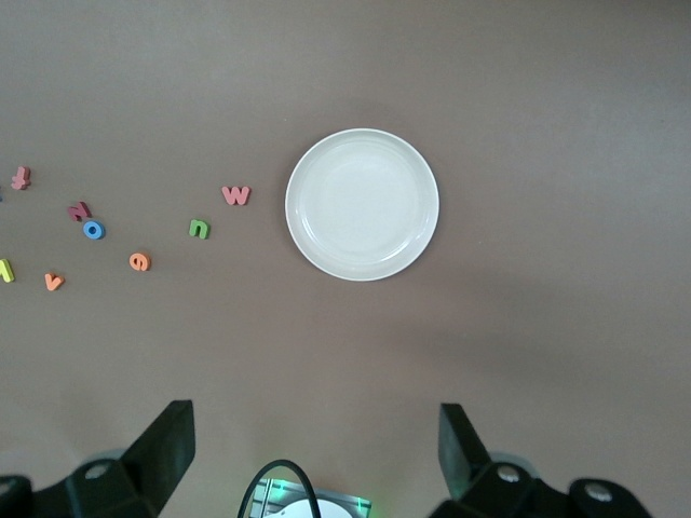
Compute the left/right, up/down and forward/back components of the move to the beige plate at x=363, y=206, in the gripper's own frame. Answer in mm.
35 to the right / 85 up / 410 forward
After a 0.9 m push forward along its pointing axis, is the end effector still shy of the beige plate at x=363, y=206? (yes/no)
no
